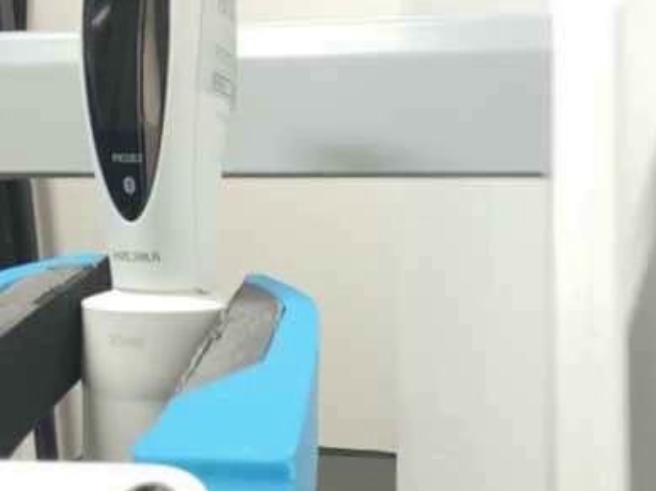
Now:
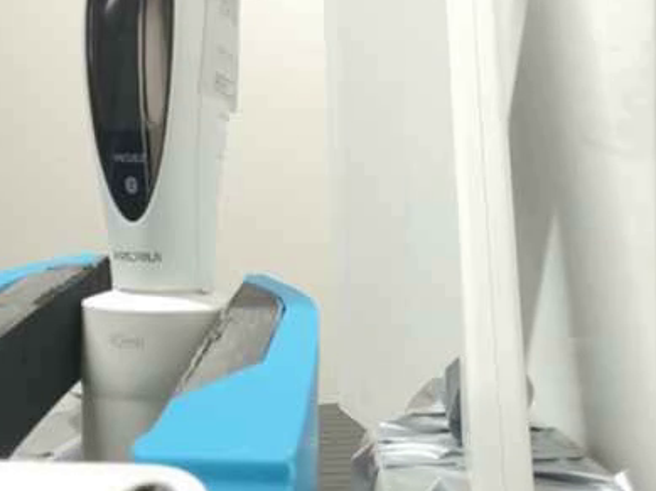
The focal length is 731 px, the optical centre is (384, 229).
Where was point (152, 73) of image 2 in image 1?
moved
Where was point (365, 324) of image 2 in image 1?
[429, 453]
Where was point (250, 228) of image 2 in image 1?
[315, 230]
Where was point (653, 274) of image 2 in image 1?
out of view
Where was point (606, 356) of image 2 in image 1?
out of view
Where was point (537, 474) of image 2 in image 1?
out of view
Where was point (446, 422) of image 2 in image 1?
out of view
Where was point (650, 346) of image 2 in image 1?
out of view
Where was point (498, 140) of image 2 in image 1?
out of view
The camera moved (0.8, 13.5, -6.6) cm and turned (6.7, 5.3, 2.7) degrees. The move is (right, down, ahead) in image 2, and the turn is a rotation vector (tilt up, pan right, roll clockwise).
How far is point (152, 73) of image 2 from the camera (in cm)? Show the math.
In image 1: it moved, so can't triangulate
Estimated depth ≈ 11.8 cm
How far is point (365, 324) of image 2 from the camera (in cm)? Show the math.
In image 1: (429, 453)
Lens distortion: small
Corrected for the turn = (429, 453) rotated by (-6.7, -5.3, -2.7) degrees = (375, 549)
Parallax in y = 549 − 324 = 225 px
Pixels from centre = 549 − 229 = 320 px
Depth = (focal length × move down − pixels from centre × move ahead) ÷ parallax = (731 × 13.5 − 320 × (-6.6)) ÷ 225 = (9868.5 − (-2112)) ÷ 225 = 11980.5 ÷ 225 = 53.2 cm
